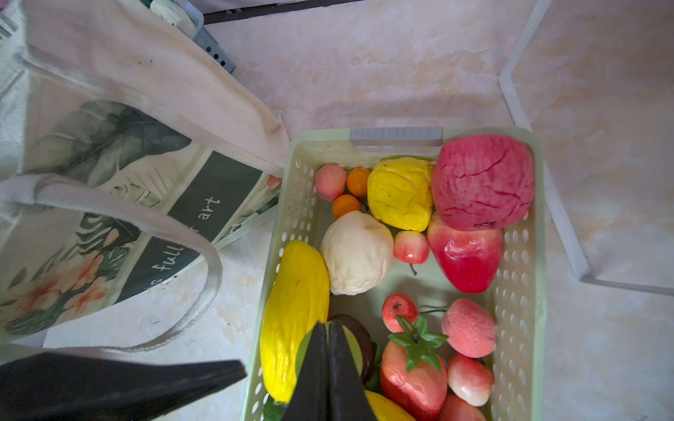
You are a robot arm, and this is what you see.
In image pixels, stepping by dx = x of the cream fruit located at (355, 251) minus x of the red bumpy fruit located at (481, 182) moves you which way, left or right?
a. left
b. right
a
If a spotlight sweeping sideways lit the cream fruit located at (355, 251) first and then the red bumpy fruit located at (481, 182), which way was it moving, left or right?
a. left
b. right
b
